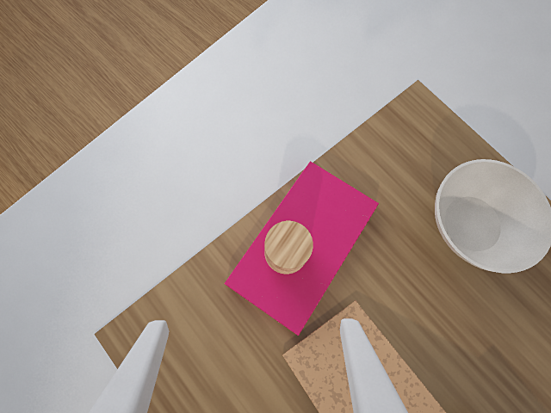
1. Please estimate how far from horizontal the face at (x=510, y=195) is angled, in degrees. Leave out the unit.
54
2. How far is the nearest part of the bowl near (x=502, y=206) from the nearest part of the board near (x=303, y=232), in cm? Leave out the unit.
3.8
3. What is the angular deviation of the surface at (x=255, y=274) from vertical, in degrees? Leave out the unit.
90
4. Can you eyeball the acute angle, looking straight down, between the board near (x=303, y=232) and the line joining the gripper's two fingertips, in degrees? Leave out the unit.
56
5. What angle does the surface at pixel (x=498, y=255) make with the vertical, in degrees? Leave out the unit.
39
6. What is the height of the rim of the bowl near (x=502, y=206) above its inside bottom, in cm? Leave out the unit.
2.7
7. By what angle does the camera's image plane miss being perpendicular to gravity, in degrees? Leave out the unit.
17
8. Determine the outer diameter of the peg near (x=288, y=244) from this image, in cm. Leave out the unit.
3.0
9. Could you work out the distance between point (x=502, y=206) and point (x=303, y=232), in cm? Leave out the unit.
16.2
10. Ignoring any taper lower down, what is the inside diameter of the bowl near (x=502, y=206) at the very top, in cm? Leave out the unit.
7.7
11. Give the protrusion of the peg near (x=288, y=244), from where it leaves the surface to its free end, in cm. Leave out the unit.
3.0
